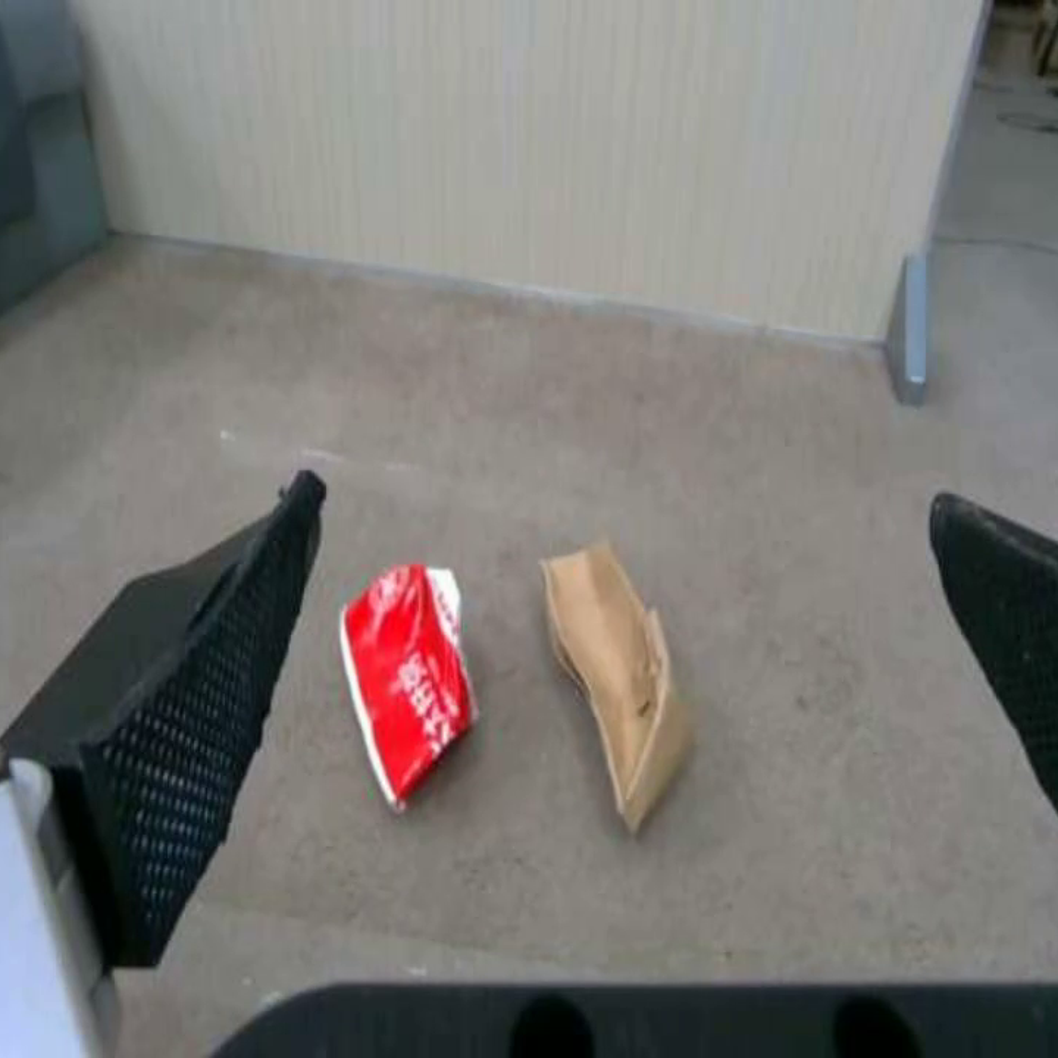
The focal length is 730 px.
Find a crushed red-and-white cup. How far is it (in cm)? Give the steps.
Location: (398, 634)
Endpoints: (392, 568), (423, 778)
Size in the image = sqrt((423 - 392)^2 + (778 - 568)^2) = 212 px
True size ≈ 15.0 cm
Distance = focal length * true size / size in the image = 730 * 15.0 / 212 = 51.7 cm
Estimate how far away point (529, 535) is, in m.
0.717
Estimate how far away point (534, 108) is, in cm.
100.0
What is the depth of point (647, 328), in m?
1.072
